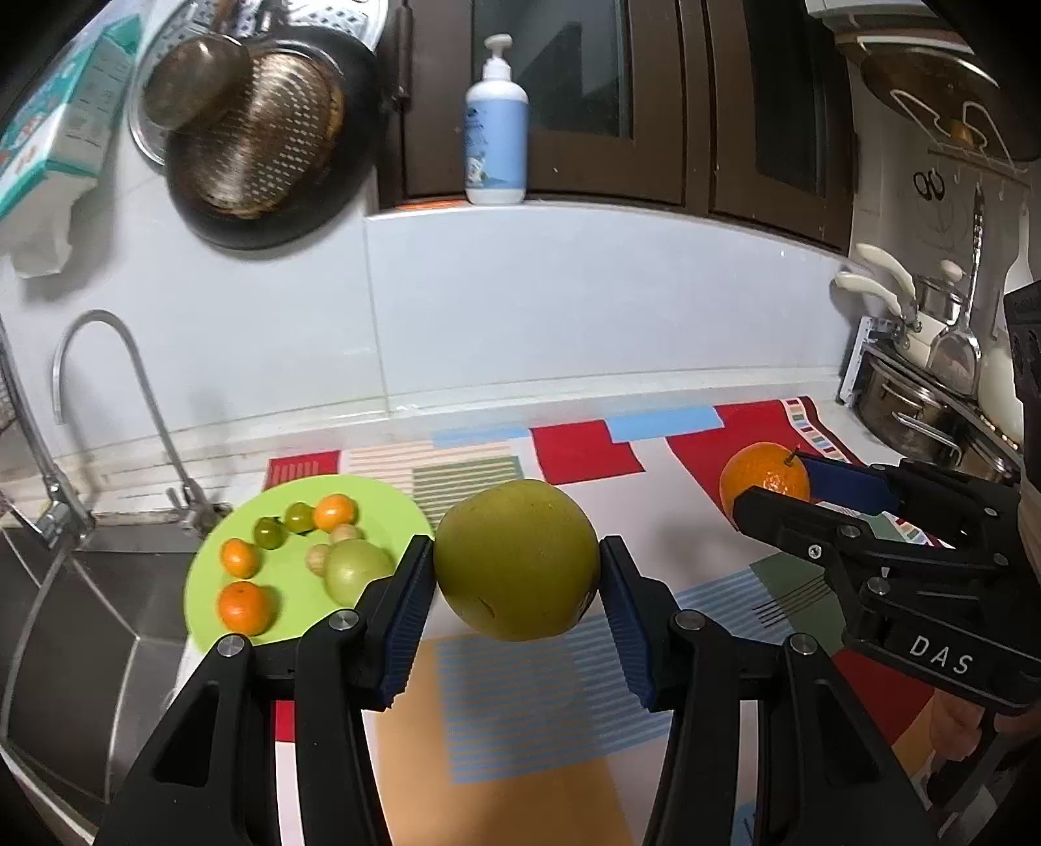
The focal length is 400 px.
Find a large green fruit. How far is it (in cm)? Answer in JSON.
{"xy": [516, 560], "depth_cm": 9.9}
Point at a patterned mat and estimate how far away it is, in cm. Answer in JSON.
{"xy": [521, 710], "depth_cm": 20.0}
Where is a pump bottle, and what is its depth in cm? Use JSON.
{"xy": [496, 131], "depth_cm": 28.8}
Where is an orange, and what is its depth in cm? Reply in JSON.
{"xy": [766, 480], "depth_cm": 13.1}
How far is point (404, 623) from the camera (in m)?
0.083
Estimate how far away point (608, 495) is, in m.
0.366
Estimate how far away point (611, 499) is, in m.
0.363
